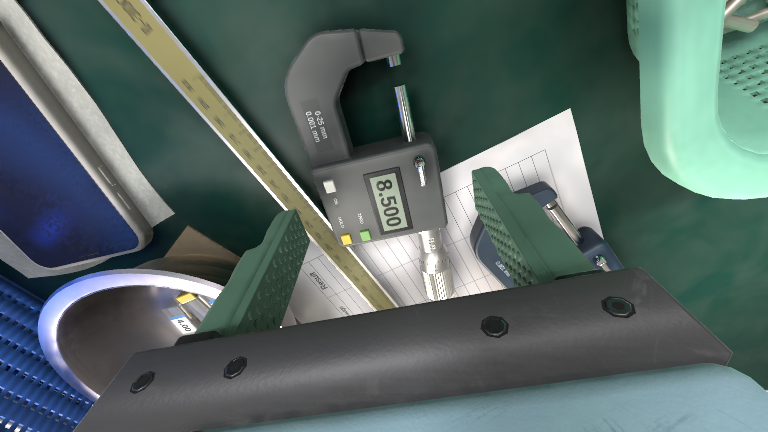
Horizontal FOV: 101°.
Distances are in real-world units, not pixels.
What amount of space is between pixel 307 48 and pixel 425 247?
114 millimetres

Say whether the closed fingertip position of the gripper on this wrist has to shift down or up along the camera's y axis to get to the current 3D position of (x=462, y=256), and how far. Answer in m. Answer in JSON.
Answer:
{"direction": "down", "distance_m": 0.030}

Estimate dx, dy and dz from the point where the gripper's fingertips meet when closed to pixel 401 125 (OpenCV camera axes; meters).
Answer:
(0.008, -0.039, -0.002)

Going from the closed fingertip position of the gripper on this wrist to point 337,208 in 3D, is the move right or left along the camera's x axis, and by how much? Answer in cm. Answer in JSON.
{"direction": "left", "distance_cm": 2.4}

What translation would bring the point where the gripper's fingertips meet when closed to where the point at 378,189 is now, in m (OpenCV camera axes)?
(-0.003, -0.009, 0.004)

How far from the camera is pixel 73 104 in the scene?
15.6 cm

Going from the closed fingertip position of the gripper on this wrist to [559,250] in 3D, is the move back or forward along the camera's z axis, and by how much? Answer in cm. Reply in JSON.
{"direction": "back", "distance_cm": 6.6}

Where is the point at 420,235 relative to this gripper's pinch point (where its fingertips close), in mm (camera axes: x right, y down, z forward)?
(20, 15, 26)

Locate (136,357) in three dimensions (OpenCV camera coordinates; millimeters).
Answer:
(-56, 32, 72)

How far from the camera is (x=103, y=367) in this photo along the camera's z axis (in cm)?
19.9

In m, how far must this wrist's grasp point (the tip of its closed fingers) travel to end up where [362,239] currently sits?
0.03

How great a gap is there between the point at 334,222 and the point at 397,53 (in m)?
0.09

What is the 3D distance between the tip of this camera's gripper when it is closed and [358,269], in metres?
0.07

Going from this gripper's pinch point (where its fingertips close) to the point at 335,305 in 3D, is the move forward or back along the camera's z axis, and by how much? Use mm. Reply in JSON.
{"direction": "forward", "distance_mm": 75}

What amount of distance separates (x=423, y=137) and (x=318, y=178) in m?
0.05

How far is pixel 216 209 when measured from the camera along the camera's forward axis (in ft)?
0.62

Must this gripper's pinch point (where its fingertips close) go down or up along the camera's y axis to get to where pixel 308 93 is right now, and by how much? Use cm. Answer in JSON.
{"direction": "up", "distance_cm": 4.9}

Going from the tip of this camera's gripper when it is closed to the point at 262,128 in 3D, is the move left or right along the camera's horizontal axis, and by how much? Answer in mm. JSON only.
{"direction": "left", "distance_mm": 63}

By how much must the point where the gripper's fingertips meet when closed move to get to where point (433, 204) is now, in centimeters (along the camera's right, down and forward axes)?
(2.4, -0.2, 0.9)

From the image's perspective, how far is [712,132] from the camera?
0.313ft
